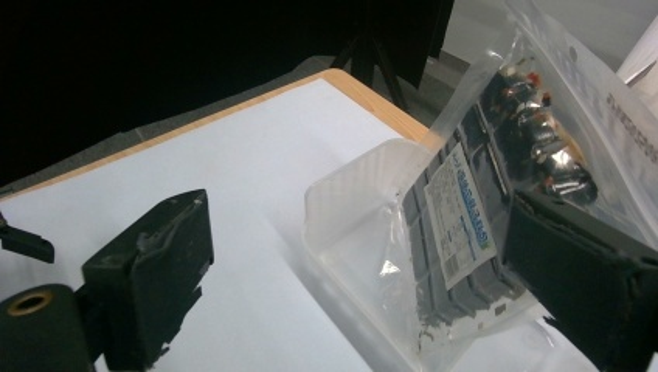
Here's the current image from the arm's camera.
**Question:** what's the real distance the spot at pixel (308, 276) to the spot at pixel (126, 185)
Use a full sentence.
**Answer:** The distance separating the spot at pixel (308, 276) and the spot at pixel (126, 185) is roughly 0.259 m.

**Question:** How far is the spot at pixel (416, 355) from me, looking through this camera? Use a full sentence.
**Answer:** The spot at pixel (416, 355) appears at a camera distance of 0.284 m.

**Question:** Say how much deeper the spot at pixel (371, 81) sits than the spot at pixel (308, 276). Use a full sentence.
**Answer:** Relative to the camera, the spot at pixel (371, 81) is deeper than the spot at pixel (308, 276) by 1.306 m.

